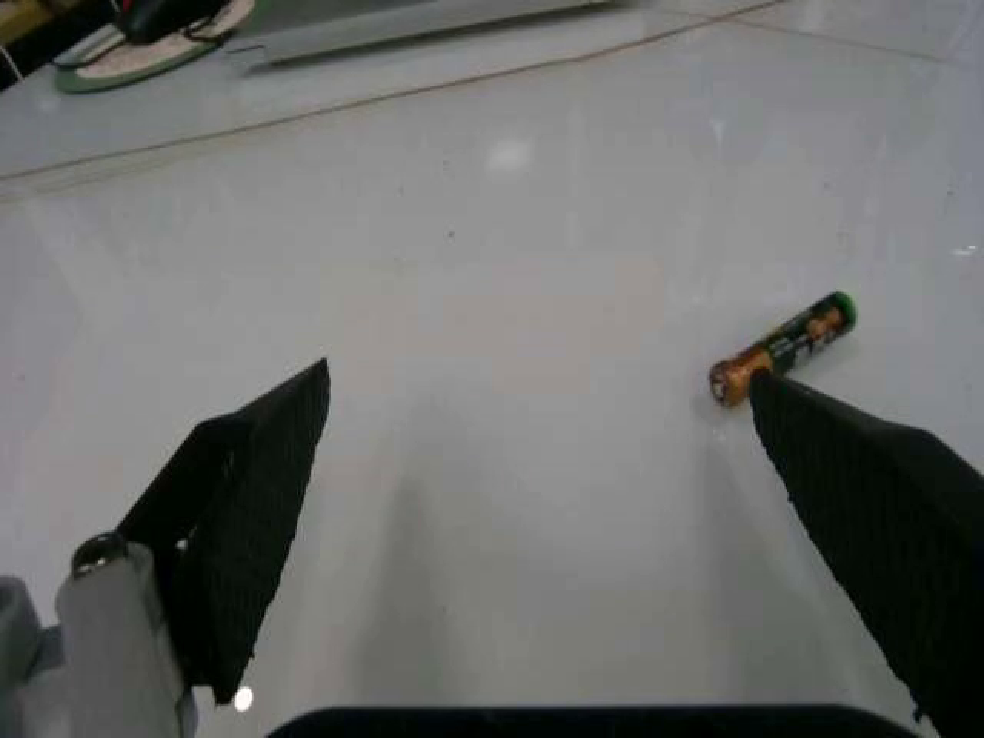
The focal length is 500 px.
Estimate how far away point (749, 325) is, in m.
0.145
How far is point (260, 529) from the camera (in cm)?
8.8
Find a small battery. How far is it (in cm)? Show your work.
Pixel: (781, 349)
Endpoints: (712, 393), (853, 306)
Apparent size = √((853 - 712)² + (393 - 306)²) = 166 px
Actual size ≈ 4.2 cm
Depth = focal length × actual size / apparent size = 500 × 4.2 / 166 = 12.7 cm
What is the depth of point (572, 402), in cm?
14.1
